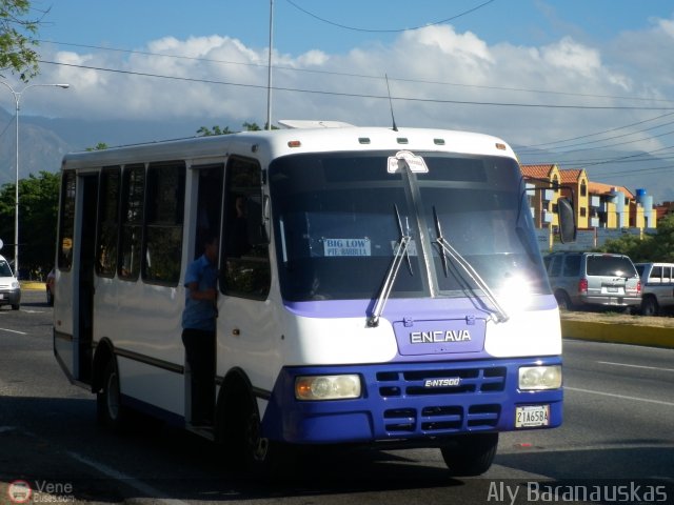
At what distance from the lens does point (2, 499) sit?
7.99 meters

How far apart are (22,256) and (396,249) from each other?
242ft

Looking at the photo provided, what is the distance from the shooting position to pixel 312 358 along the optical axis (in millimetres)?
7664

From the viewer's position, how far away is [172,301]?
32.6ft

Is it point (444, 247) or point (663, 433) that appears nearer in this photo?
point (444, 247)

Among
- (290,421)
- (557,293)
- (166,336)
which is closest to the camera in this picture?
(290,421)

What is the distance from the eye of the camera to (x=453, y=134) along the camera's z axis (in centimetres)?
894

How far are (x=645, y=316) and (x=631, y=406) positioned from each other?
795 inches

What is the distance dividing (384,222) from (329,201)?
0.42 m

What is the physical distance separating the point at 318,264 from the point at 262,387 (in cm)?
92

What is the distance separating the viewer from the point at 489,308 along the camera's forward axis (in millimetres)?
8148

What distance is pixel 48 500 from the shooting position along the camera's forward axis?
26.5 feet

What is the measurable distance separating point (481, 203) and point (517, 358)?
1.22 m

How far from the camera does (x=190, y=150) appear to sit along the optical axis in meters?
9.82

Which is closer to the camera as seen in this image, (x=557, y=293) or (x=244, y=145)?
(x=244, y=145)

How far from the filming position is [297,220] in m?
8.16

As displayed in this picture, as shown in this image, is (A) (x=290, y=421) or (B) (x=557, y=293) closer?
(A) (x=290, y=421)

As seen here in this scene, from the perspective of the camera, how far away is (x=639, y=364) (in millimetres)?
18656

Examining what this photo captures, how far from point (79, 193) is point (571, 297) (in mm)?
21656

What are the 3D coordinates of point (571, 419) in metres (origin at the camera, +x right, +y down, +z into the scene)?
(2.35, 1.67, 11.91)

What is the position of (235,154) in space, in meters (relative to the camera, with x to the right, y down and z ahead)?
(-0.77, -0.74, 8.95)

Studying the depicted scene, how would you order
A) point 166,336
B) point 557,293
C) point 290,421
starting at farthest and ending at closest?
point 557,293 → point 166,336 → point 290,421

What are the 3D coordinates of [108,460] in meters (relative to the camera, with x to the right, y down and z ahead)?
(-1.91, 1.74, 9.92)
